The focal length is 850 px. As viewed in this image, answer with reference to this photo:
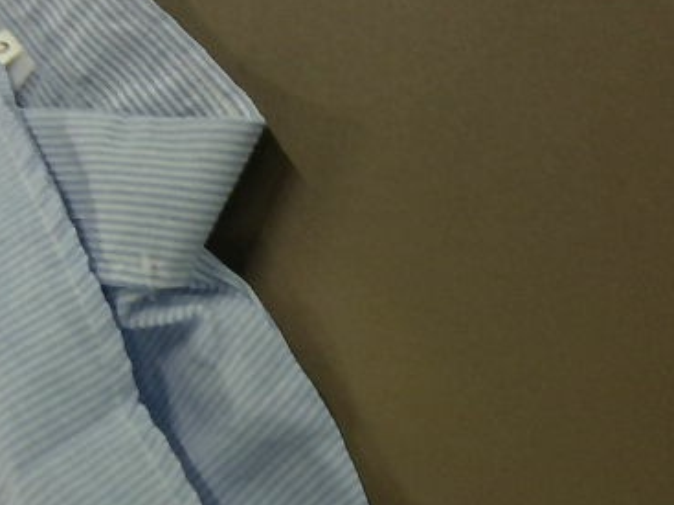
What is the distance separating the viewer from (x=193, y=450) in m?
0.198

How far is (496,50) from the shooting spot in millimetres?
197

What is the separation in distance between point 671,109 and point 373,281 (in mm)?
73

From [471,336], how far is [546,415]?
0.077 feet

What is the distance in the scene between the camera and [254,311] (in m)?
0.202

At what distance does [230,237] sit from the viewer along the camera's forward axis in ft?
0.697

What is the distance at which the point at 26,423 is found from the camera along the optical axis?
0.615ft

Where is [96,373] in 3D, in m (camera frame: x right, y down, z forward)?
(-0.055, 0.028, 0.191)

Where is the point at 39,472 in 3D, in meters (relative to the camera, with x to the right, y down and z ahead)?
(-0.068, 0.050, 0.187)

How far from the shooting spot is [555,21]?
0.635 ft

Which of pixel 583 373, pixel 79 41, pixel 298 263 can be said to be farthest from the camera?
pixel 79 41

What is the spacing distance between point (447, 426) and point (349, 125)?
74 mm

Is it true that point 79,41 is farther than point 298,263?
Yes

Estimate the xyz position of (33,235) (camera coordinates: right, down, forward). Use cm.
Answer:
(-7.2, -0.4, 19.9)

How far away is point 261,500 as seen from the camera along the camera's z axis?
0.639ft

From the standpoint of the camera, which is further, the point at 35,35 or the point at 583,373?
the point at 35,35

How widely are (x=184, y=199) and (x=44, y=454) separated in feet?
0.219

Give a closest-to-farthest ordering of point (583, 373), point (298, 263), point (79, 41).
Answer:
point (583, 373)
point (298, 263)
point (79, 41)

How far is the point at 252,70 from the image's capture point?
215 millimetres

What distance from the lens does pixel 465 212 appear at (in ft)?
0.640

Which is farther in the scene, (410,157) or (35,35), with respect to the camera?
(35,35)

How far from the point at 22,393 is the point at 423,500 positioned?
0.094m

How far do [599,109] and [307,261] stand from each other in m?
0.073
